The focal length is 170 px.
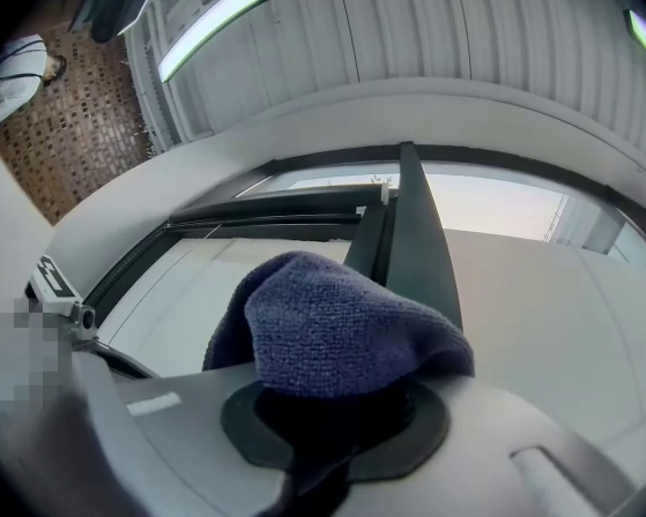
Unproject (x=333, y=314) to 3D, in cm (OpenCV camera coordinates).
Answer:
(0.4, 2.1, 6.4)

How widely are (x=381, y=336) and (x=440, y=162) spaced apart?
111.0 centimetres

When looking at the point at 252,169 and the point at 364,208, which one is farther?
the point at 252,169

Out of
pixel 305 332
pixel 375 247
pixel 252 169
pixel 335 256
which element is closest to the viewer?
pixel 305 332

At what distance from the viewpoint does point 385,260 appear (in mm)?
174

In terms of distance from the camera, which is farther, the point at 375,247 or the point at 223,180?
the point at 223,180

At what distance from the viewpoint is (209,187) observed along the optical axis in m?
0.853

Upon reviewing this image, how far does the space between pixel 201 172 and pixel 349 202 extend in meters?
0.925

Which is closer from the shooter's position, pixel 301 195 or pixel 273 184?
pixel 301 195

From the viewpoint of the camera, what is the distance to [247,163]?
106.2 cm

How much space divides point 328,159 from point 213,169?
0.690m

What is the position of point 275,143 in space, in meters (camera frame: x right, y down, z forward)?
(-0.351, -0.827, 1.136)

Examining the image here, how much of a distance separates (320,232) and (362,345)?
12.18 inches

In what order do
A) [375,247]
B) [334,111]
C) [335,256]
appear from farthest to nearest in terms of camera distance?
[334,111] → [335,256] → [375,247]

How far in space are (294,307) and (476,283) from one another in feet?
0.924

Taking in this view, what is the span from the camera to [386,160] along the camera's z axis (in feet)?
2.986

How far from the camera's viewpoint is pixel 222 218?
0.429 meters

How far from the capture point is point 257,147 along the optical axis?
3.630 feet

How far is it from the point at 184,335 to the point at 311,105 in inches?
49.75

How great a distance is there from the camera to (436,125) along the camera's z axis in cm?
71.6

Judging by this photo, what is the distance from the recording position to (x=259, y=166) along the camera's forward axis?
1.125 m

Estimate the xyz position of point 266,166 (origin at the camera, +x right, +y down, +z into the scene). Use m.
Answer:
(-0.411, -0.656, 1.167)

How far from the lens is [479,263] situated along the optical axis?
0.763 feet
